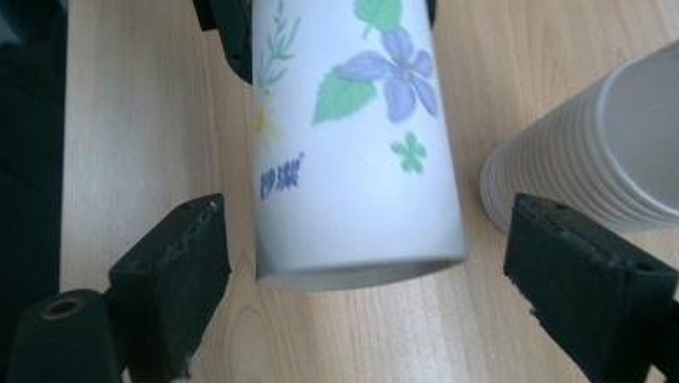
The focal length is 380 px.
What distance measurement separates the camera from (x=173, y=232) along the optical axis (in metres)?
0.074

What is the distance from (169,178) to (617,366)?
221 mm

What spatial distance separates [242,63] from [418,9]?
0.054 metres

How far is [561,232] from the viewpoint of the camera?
0.076 metres

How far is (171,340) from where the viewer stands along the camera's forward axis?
6.7cm

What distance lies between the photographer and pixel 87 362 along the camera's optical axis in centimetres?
5.0

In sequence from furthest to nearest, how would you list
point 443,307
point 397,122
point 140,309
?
1. point 443,307
2. point 397,122
3. point 140,309

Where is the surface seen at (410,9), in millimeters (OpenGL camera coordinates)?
(17, 43, -90)

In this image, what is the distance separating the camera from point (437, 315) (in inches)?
8.78

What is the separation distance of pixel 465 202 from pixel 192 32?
212 millimetres

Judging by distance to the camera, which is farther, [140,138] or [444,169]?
[140,138]

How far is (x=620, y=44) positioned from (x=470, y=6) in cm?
12.0

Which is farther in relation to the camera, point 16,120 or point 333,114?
point 16,120

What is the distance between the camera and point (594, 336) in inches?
2.70

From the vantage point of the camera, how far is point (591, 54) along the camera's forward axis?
0.933 feet

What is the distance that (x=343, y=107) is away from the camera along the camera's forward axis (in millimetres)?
83

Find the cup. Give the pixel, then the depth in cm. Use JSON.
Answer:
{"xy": [357, 159], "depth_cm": 8.1}

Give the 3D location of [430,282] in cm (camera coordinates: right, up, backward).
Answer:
(5.5, -5.5, -22.7)
